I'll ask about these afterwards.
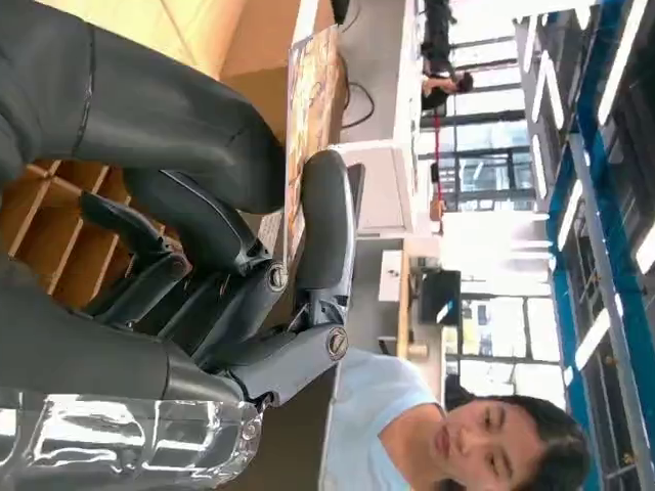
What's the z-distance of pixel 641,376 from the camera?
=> 3015 mm
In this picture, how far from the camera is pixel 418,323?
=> 2842 mm
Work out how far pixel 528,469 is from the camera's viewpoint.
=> 676 mm
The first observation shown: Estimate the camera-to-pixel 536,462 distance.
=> 673 mm
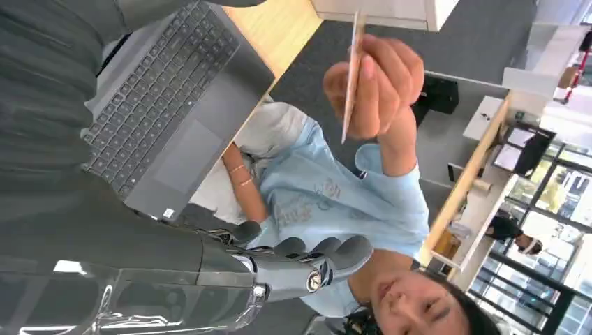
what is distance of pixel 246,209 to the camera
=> 805 mm
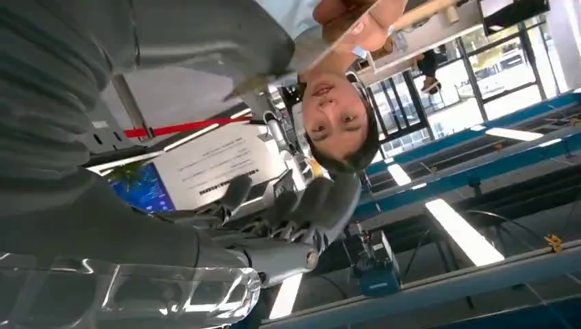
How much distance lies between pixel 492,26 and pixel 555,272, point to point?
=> 1600 mm
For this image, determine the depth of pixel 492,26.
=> 2021 mm
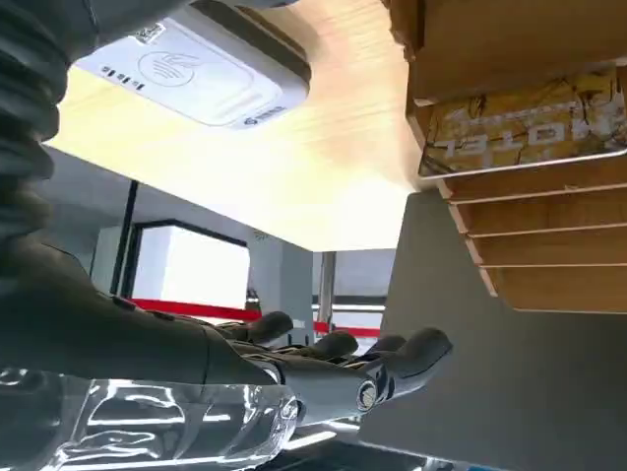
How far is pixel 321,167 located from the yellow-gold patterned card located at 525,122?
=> 289 mm
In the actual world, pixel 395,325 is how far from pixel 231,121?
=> 213 mm
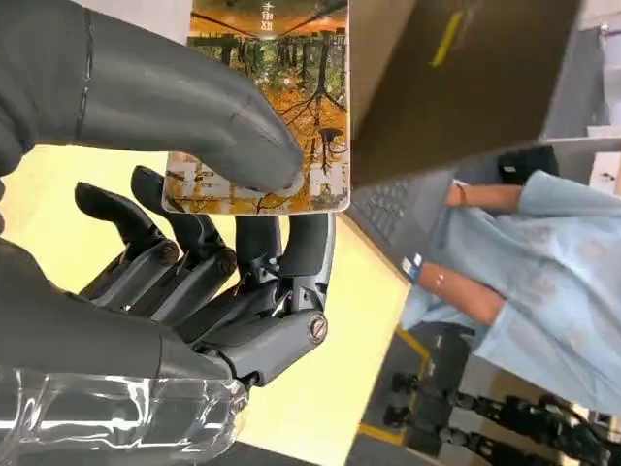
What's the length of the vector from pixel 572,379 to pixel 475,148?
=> 716 mm
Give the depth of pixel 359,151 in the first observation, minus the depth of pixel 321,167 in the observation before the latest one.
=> 254 mm
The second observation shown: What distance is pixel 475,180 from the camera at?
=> 2257 mm
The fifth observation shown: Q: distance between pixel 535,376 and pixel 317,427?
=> 572 mm
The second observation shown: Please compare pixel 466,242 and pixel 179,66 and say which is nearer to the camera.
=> Pixel 179,66
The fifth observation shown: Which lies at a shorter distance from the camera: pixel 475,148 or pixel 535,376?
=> Pixel 475,148
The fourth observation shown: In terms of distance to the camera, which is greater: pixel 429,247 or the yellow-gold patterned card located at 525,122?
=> Pixel 429,247
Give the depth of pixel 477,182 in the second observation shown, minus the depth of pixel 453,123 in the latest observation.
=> 1874 mm
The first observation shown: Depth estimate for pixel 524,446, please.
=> 685 mm
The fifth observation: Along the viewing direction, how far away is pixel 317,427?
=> 513 mm
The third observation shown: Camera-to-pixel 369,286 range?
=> 1717 mm
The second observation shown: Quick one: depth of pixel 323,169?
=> 760 mm
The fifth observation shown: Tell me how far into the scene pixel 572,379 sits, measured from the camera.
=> 828 mm
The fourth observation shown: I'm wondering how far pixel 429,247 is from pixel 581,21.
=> 274 mm
